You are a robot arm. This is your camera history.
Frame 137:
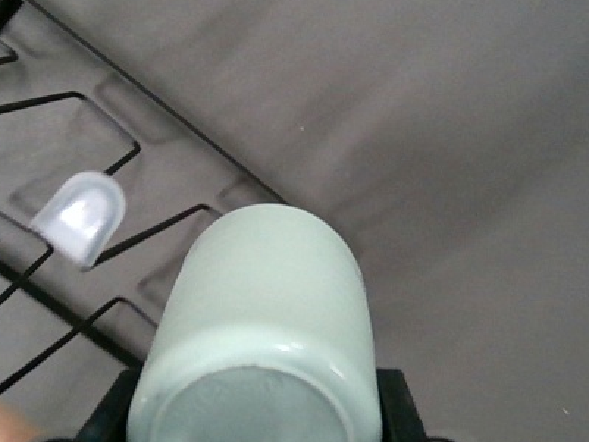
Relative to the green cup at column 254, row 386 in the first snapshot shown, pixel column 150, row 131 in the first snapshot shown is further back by 7.2 inches.
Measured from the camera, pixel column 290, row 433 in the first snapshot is 4.9 inches away.
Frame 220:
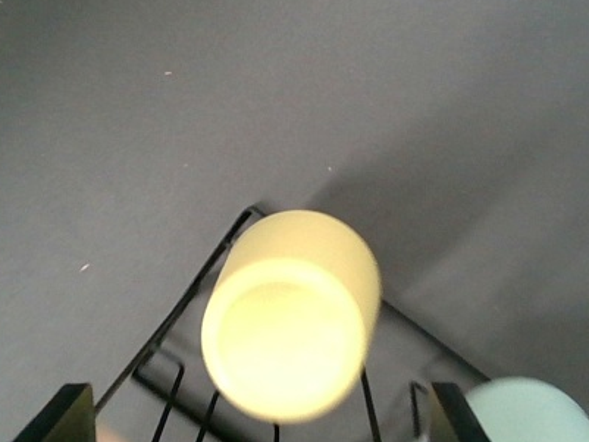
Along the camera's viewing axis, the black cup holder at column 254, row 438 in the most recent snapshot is 14.3 inches out.
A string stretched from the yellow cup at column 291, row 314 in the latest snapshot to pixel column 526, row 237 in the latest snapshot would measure 8.0 inches.
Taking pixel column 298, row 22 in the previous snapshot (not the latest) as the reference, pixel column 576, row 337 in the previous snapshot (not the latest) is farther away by 2.0 inches.
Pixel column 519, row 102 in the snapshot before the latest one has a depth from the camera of 12.1 inches.
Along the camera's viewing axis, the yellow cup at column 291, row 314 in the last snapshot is 7.5 inches out.
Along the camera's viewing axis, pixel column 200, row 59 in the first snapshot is 11.7 inches out.
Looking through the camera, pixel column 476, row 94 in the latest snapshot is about 12.9 inches away.
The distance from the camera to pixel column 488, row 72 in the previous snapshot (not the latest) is 11.9 inches.
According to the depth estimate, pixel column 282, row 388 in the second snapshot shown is 7.6 inches from the camera.
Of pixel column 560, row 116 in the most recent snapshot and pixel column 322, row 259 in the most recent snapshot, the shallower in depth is pixel column 322, row 259 in the most recent snapshot.
